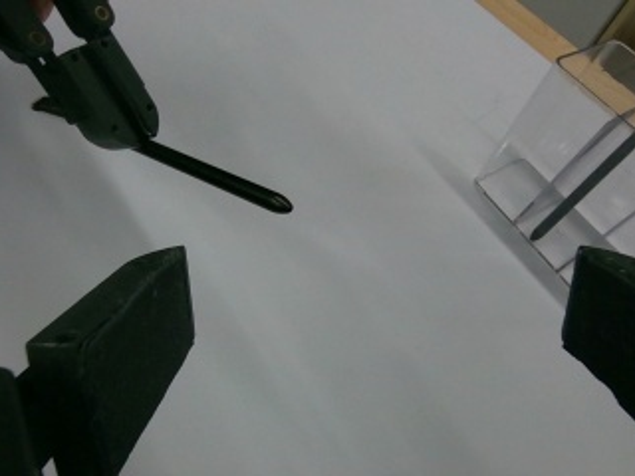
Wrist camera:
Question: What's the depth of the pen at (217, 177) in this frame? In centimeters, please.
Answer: 16.6

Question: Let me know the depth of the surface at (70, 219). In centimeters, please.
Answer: 24.3

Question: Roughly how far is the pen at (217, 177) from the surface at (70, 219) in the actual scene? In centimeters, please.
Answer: 12.5

